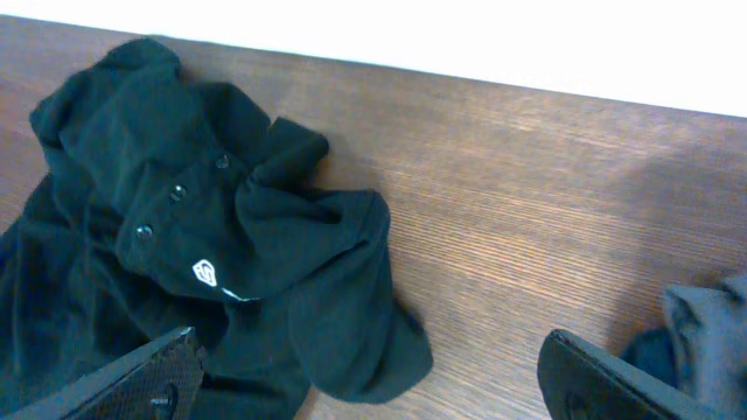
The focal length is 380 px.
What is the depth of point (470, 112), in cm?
29.7
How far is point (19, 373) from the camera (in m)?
0.340
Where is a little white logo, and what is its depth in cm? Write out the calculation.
Position in the image: (203, 268)
Endpoints: (198, 261), (214, 286)
Size in pixels = √((214 - 198)² + (286 - 261)²) = 30 px
Actual size ≈ 2.2 cm
Distance from the camera = focal length · actual size / size in pixels = 380 · 2.2 / 30 = 27.9 cm
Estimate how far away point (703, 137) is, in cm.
24.6
